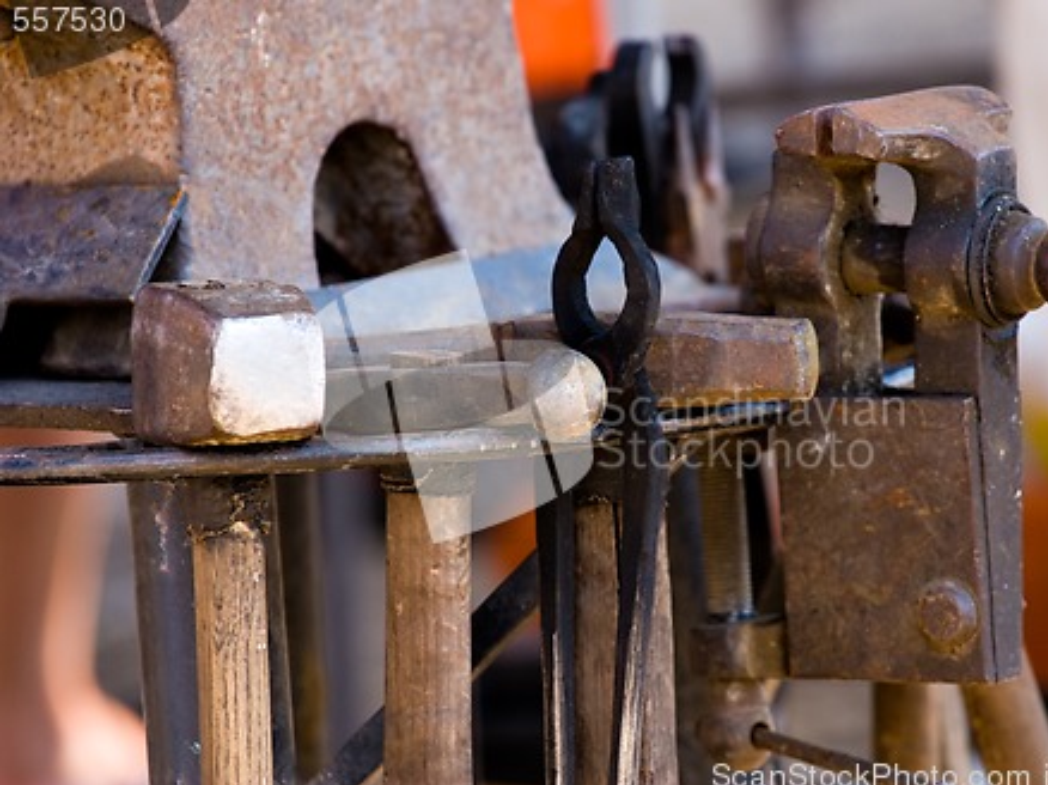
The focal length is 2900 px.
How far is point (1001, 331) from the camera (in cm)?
148.3
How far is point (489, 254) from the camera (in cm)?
166.5
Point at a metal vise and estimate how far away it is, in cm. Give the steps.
Location: (958, 420)
Opposite edges: (900, 678), (919, 94)
Span in the image = sqrt((919 - 900)**2 + (678 - 94)**2) = 584 px
Real span ~ 30.0 cm
Depth = focal length * real span / span in the image = 2900 * 30.0 / 584 = 149.0 cm
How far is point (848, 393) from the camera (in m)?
1.515
